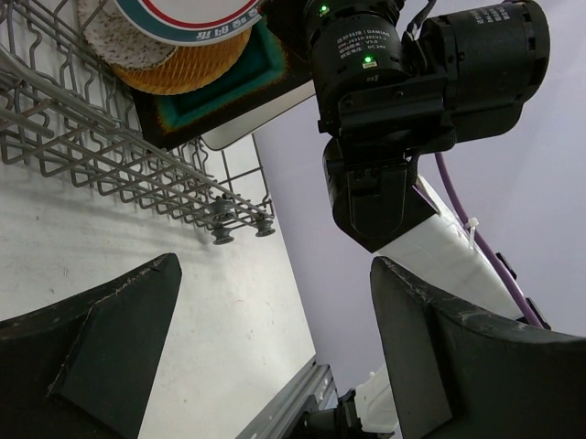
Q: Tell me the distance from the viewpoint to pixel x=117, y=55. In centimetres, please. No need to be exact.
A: Its depth is about 37 cm.
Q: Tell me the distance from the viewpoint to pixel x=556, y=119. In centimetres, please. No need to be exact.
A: Its depth is about 78 cm.
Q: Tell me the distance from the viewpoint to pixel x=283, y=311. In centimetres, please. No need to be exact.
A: Its depth is about 73 cm.
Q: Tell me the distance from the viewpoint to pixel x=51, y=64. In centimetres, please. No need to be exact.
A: Its depth is about 32 cm.
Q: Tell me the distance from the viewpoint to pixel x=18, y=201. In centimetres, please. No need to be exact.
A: Its depth is about 26 cm.
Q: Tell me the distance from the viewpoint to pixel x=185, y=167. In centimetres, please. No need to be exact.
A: Its depth is about 31 cm.
